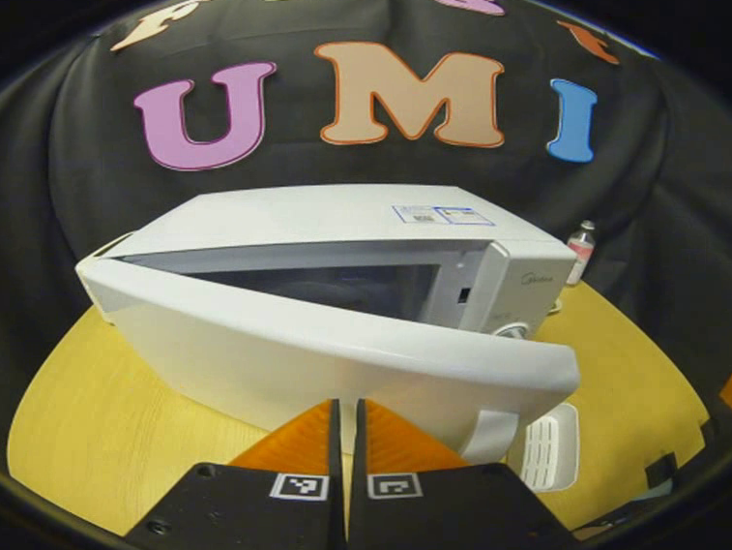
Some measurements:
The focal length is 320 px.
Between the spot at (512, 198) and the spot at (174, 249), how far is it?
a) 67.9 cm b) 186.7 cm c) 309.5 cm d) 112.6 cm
a) 67.9 cm

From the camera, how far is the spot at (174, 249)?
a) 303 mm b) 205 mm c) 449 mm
b) 205 mm

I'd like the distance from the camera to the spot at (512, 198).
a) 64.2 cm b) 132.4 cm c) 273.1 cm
a) 64.2 cm

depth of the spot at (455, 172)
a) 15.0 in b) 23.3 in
b) 23.3 in

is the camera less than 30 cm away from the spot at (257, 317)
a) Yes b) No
a) Yes

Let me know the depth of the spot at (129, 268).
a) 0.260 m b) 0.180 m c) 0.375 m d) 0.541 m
b) 0.180 m

